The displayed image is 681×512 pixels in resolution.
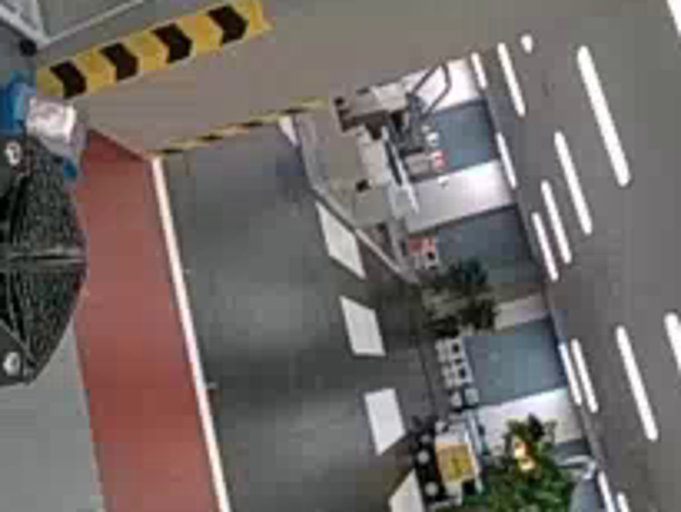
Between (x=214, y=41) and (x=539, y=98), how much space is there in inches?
297.43

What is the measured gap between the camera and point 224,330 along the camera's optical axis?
350.3 cm

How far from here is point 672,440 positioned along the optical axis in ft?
23.281

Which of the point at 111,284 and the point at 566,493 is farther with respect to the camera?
the point at 566,493

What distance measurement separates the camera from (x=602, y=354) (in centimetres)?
966.4

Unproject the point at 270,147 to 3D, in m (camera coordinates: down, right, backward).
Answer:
(-0.852, -0.557, -5.688)

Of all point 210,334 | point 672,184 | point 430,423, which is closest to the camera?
point 210,334

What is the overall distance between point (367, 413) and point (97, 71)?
187.89 inches

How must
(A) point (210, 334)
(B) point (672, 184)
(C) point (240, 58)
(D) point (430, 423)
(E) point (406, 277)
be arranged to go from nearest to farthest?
(C) point (240, 58), (A) point (210, 334), (B) point (672, 184), (D) point (430, 423), (E) point (406, 277)

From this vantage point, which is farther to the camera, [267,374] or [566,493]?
[566,493]

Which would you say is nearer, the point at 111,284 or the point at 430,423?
the point at 111,284

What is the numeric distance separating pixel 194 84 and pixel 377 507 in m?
4.302

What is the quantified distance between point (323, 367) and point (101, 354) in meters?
3.165

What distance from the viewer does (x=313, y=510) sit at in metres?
4.169

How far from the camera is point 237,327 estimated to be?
3.715 m

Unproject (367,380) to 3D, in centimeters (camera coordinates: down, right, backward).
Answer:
(119.9, 24.7, -696.6)

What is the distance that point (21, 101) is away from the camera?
209.6 cm

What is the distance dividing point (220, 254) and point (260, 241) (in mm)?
888

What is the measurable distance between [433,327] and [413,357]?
4.009 m

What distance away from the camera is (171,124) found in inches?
109.82

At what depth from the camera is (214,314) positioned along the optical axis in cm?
343.0

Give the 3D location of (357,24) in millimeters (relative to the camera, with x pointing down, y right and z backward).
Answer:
(-770, 52, -2402)

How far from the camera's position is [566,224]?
9.624 metres
